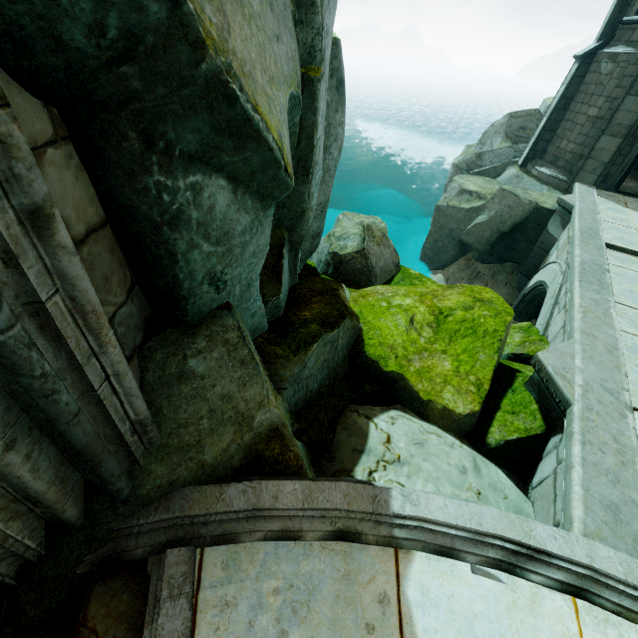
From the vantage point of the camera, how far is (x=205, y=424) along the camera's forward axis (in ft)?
9.61

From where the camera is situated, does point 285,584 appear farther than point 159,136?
Yes

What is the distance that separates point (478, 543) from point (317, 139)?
14.9ft

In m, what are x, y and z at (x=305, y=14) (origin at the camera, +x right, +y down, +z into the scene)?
(-0.13, -2.94, 3.08)

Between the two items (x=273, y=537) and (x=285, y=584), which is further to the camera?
(x=273, y=537)

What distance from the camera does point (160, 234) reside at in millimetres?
2002

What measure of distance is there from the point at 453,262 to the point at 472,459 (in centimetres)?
1271

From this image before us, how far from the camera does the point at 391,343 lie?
5.17 m

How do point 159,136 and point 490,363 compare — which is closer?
point 159,136

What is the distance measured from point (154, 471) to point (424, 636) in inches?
97.8

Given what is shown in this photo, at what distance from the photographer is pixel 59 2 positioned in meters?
1.16

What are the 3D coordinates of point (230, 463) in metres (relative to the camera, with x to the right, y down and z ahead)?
(-0.87, 1.43, 3.16)

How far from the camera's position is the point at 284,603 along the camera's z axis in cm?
249

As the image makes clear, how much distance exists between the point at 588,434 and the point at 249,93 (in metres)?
4.82

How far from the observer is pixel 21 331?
1.45m

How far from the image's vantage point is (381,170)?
5903 centimetres

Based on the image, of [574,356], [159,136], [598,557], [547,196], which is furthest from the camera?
[547,196]

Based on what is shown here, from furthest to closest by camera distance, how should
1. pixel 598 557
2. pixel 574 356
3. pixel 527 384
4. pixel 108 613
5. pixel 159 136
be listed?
1. pixel 527 384
2. pixel 574 356
3. pixel 598 557
4. pixel 108 613
5. pixel 159 136

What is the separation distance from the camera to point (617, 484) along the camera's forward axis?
331cm

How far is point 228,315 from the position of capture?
2904 mm

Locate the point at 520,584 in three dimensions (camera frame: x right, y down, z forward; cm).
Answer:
(172, 226, 271)

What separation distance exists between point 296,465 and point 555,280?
27.0 ft

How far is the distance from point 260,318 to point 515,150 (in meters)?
19.1
